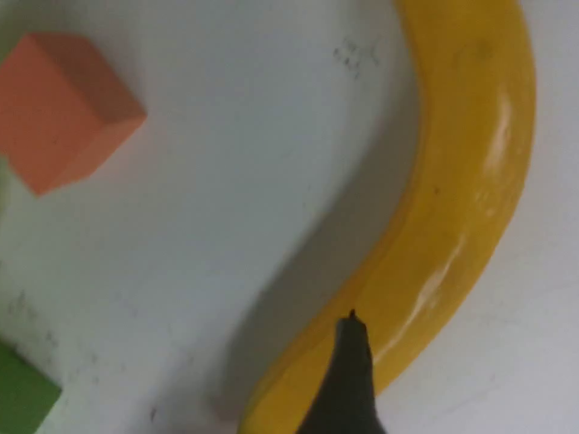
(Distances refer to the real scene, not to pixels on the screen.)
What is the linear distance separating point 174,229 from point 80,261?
0.04 m

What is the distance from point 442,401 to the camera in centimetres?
21.6

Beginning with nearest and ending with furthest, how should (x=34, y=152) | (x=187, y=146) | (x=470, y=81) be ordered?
(x=470, y=81)
(x=34, y=152)
(x=187, y=146)

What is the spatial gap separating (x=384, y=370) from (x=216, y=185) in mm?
91

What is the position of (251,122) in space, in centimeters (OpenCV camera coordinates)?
(-1.4, -3.5, 20.1)

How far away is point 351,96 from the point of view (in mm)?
192

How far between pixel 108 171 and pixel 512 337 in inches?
6.60

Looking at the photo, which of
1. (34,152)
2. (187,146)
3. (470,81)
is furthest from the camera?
(187,146)

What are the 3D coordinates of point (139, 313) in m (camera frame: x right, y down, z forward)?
(-0.064, 0.041, 0.231)

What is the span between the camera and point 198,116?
204 millimetres

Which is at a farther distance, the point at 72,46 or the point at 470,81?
the point at 72,46

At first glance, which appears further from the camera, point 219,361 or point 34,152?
point 219,361

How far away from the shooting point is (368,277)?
6.93 inches

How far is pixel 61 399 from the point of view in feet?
0.82

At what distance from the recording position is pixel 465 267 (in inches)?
6.68

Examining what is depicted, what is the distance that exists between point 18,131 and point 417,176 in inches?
5.04

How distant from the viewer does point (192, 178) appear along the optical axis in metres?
0.21

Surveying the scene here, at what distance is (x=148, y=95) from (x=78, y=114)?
3.7cm

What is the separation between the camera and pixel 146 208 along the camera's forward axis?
0.715 feet

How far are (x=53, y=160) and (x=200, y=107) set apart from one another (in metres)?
0.06

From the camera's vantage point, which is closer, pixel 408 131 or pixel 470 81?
pixel 470 81

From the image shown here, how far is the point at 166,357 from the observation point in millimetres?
235

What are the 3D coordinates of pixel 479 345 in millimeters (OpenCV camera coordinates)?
(72, 49, 207)
